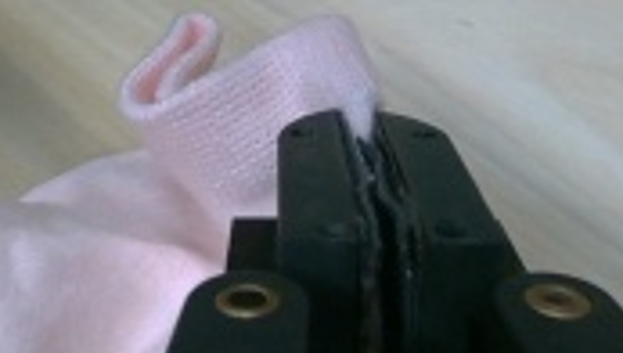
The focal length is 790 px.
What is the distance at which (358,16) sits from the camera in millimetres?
159

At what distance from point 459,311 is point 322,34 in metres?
0.04

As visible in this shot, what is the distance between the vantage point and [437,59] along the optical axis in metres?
0.15

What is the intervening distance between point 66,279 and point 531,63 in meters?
0.09

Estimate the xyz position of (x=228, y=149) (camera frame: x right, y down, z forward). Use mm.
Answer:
(-12, -4, 108)

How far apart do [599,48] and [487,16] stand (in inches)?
0.85

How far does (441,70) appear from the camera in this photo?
0.496 feet

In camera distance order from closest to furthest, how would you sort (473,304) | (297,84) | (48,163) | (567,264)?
(473,304)
(297,84)
(567,264)
(48,163)

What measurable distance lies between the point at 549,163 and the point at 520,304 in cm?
7.4

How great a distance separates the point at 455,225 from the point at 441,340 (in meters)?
0.01

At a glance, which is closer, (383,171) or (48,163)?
(383,171)

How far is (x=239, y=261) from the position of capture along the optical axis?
83 mm

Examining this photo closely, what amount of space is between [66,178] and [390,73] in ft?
0.21

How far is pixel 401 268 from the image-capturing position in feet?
0.26

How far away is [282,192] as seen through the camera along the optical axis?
0.275 feet

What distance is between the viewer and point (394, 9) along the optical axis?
0.518 ft

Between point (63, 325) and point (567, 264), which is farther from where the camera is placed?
point (567, 264)

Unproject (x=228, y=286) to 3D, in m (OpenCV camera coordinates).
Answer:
(-0.008, 0.010, 0.073)

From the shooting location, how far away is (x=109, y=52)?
17.1 cm

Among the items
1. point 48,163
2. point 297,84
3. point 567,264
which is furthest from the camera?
point 48,163

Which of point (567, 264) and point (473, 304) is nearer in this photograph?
point (473, 304)

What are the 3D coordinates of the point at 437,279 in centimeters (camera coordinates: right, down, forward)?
(1.2, 1.0, 7.5)

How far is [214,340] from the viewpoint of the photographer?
66 millimetres
